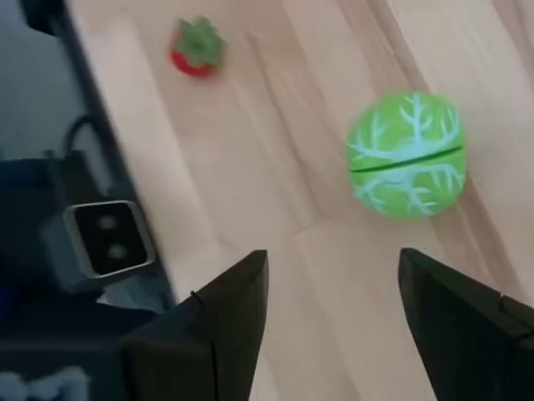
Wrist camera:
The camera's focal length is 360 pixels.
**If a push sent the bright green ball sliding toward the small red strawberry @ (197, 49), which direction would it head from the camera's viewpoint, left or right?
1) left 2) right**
1

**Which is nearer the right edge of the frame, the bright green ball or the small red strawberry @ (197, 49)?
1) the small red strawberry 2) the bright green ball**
2

